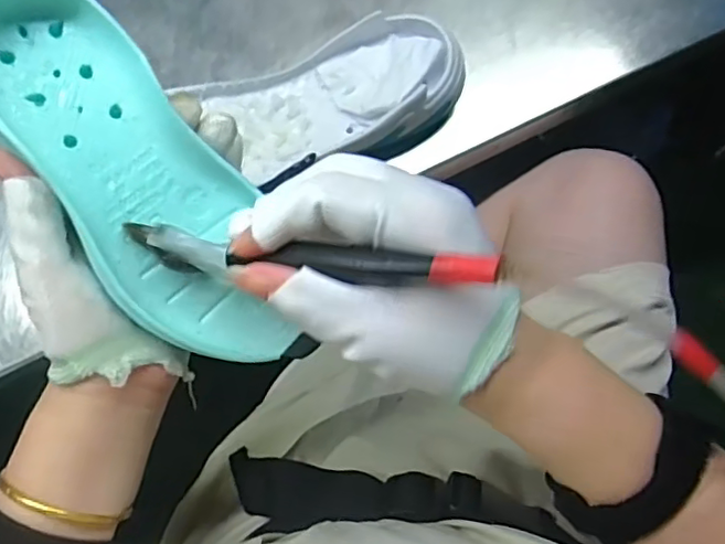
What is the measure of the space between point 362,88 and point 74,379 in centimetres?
28.0

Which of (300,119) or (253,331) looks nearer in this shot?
(253,331)

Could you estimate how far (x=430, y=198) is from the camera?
24.5cm

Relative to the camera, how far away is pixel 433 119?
0.47 meters

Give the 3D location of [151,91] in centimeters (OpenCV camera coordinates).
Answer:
(-9.3, -8.0, 29.3)

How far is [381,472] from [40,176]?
0.723 ft

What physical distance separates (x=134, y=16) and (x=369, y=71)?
187 millimetres

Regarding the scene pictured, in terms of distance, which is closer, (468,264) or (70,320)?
(468,264)

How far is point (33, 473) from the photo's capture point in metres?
0.29

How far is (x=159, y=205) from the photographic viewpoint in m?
0.30

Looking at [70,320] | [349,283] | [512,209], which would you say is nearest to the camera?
[349,283]

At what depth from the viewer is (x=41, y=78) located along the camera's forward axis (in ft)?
0.92

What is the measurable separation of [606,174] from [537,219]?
0.06 metres

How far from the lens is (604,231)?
50.1 cm

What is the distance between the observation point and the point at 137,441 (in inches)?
12.28

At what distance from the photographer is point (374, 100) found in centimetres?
46.1

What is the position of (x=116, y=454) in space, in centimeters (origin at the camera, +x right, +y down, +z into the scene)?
(-11.3, 8.4, 30.4)

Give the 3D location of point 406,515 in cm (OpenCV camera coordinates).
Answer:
(2.2, 11.9, 31.9)

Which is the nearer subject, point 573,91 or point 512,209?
point 573,91

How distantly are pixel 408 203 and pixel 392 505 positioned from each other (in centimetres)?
16.8

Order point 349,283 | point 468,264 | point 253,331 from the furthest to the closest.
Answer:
point 253,331 → point 349,283 → point 468,264

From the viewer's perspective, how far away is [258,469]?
1.246 feet

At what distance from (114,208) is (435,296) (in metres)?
0.15
